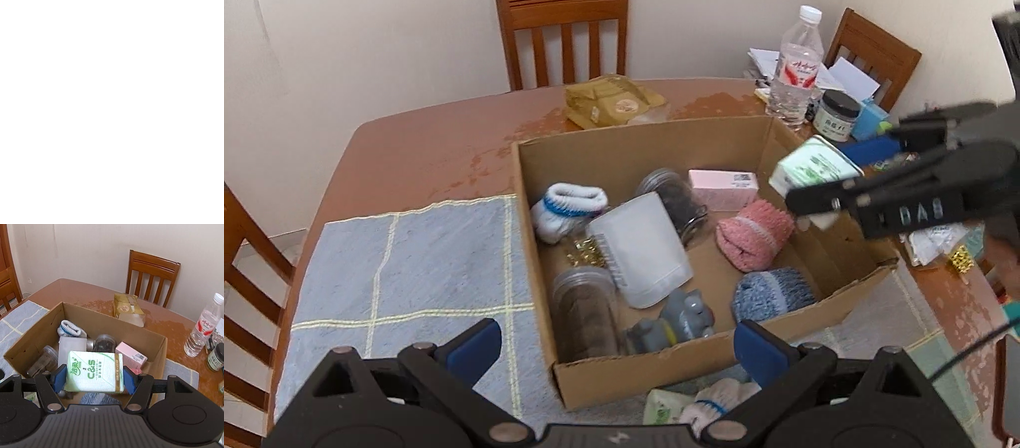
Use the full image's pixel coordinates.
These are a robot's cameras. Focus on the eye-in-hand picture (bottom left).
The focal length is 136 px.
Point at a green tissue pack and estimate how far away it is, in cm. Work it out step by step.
Location: (94, 372)
Opposite edges: (93, 392), (96, 352)
Apparent size = √((96 − 93)² + (392 − 352)²) = 40 px
Physical size ≈ 3.8 cm
Distance from the camera = focal length × physical size / apparent size = 136 × 3.8 / 40 = 12.9 cm
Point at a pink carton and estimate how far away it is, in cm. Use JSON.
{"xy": [131, 355], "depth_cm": 31.1}
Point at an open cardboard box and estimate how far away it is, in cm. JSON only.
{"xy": [34, 339], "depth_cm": 29.4}
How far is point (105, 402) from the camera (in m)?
0.237
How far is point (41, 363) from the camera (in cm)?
29.4
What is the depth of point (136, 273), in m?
0.896
